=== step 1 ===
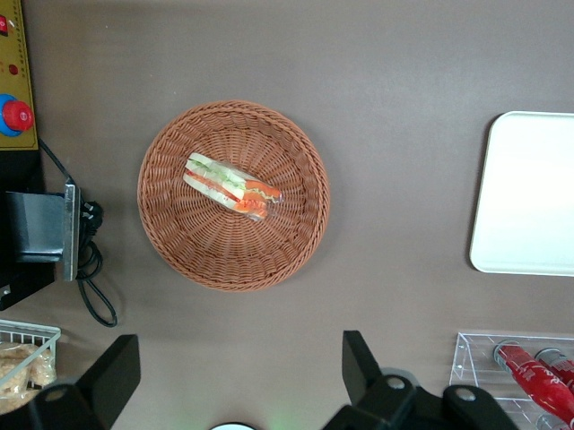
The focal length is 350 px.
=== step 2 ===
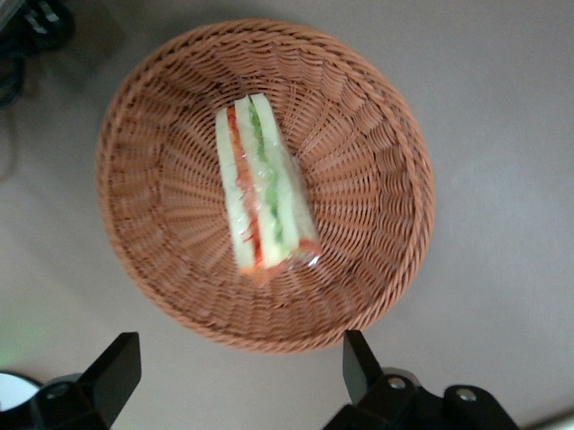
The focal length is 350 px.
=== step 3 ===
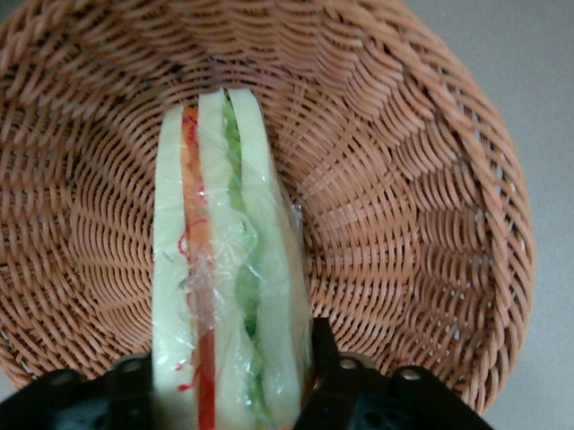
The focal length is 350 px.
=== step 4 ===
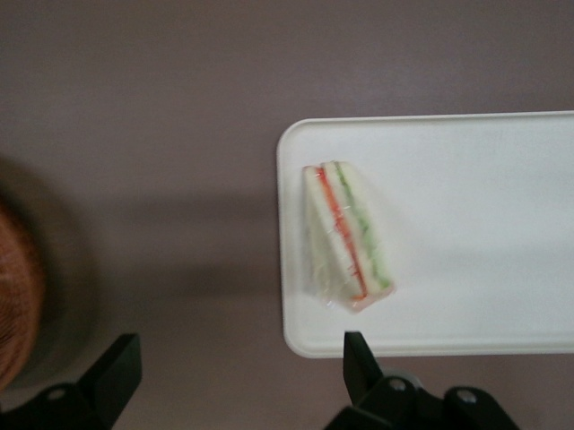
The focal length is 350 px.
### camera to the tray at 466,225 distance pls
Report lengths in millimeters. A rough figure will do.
368 millimetres.

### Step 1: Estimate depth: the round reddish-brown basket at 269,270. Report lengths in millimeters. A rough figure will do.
569 millimetres.

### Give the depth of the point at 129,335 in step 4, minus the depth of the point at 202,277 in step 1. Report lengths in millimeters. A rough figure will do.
-419 millimetres.

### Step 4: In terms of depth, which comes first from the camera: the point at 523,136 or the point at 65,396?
The point at 65,396.

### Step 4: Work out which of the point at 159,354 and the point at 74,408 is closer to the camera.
The point at 74,408.

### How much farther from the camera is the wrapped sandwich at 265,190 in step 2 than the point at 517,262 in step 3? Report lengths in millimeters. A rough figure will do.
89 millimetres.

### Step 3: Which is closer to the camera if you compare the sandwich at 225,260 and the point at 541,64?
The sandwich at 225,260.

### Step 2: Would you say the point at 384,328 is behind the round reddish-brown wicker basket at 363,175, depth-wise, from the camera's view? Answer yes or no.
Yes.

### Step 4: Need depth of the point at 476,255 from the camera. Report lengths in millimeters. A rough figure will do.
373 millimetres.

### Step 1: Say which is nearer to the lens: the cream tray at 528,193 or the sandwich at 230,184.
The sandwich.

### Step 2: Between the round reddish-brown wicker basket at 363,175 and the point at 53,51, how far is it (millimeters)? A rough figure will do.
316 millimetres.

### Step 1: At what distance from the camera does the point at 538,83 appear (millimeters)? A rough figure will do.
535 millimetres.

